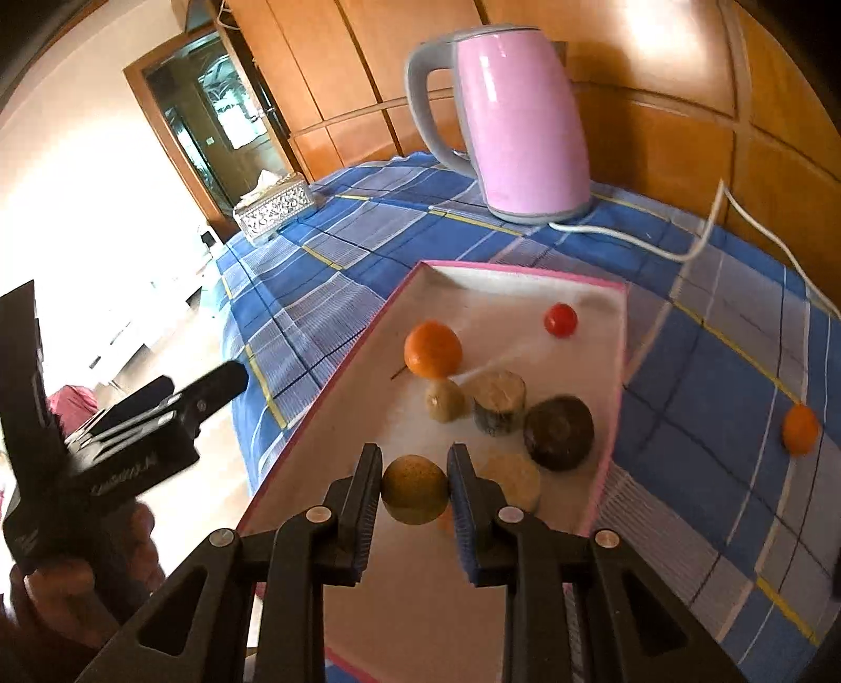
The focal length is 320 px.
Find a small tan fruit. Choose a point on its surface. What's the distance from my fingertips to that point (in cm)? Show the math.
Where the fingertips would meet: pixel (416, 456), depth ~ 12.9 cm
Small tan fruit: pixel (443, 400), depth ~ 20.1 cm
Forward = object depth - fingertip depth = 20.1 - 12.9 = 7.2 cm
Right of the fingertips ~ 1.8 cm
Down from the fingertips ~ -1.6 cm
Distance = sqrt(forward**2 + right**2 + down**2) = sqrt(7.2**2 + 1.8**2 + (-1.6)**2) = 7.6 cm
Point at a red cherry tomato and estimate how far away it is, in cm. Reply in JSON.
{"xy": [560, 320], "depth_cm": 21.5}
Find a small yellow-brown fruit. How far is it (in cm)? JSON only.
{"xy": [414, 488], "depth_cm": 10.5}
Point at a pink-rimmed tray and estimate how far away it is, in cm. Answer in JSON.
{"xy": [525, 276], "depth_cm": 24.7}
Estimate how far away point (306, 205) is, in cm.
60.4
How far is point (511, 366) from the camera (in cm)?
22.6
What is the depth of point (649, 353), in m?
0.197
